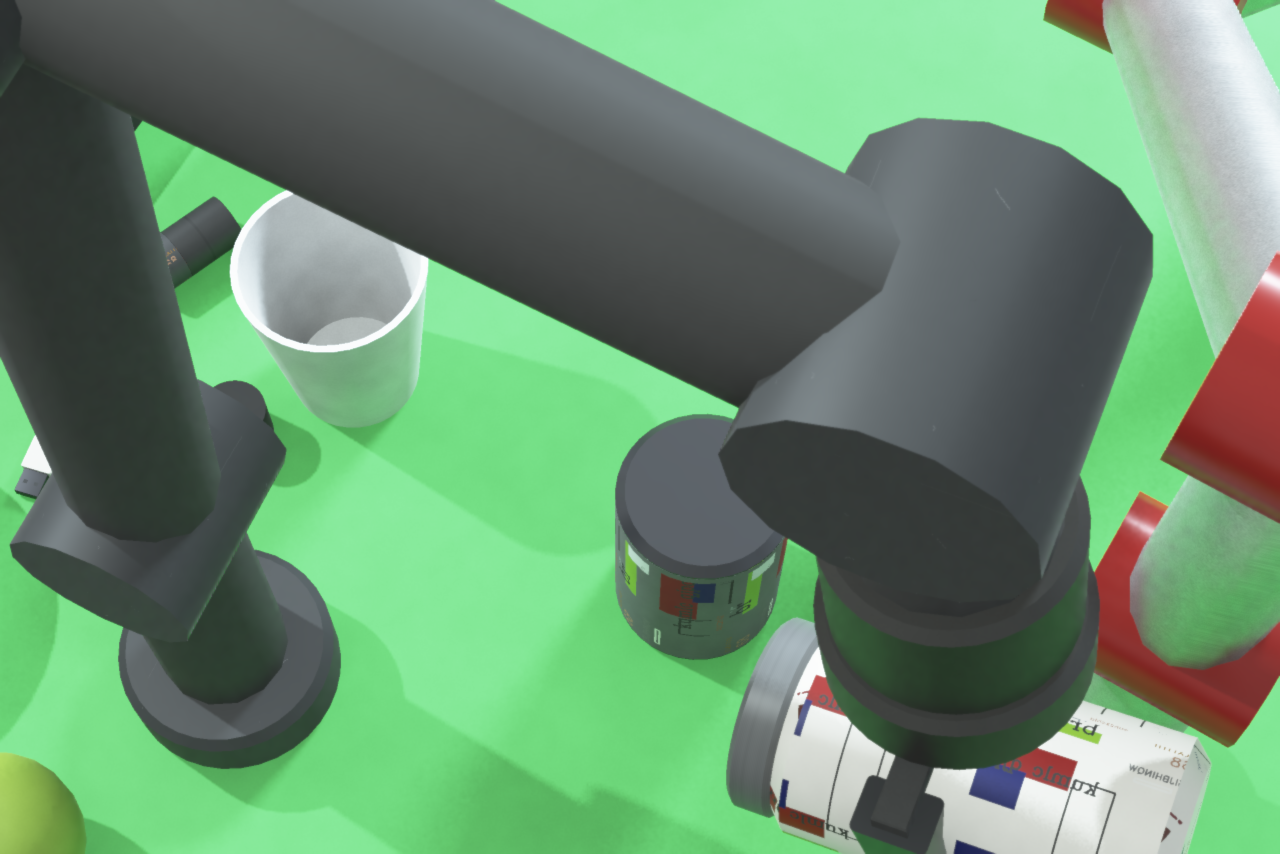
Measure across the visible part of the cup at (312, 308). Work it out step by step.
Actual size ~ 9.7 cm
Edge pixels: (230, 269), (419, 360)
Size in the image = sqrt((419 - 230)**2 + (360 - 269)**2) = 210 px
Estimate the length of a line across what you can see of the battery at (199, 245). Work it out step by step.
Actual size ~ 2.6 cm
Edge pixels: (180, 218), (211, 262)
Size in the image = sqrt((211 - 180)**2 + (262 - 218)**2) = 54 px
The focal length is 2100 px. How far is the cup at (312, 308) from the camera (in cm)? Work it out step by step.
Depth = focal length * actual size / size in the image = 2100 * 9.7 / 210 = 97.0 cm
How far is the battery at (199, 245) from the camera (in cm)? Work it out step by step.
Depth = focal length * actual size / size in the image = 2100 * 2.6 / 54 = 101.1 cm
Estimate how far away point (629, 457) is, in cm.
87.1
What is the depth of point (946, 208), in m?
0.428
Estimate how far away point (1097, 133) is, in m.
1.068
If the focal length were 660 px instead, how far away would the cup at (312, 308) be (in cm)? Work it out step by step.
Depth = focal length * actual size / size in the image = 660 * 9.7 / 210 = 30.5 cm
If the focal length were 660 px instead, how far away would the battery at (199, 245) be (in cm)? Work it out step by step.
Depth = focal length * actual size / size in the image = 660 * 2.6 / 54 = 31.8 cm
